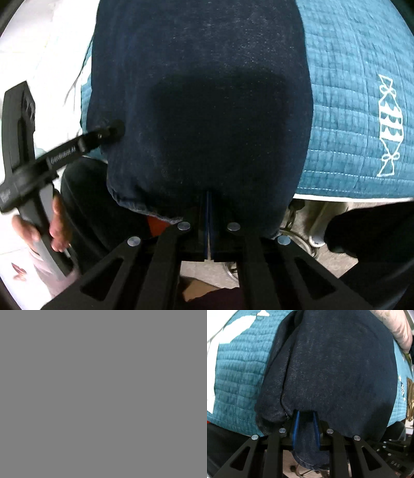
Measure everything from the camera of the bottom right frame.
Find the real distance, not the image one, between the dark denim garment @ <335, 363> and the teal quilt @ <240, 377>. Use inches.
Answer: 6.0 in
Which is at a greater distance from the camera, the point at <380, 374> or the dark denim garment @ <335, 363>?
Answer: the point at <380, 374>
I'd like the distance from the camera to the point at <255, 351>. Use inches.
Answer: 4.5 in
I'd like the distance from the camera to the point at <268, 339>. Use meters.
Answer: 0.120 m
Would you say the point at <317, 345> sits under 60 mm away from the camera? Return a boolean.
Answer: false
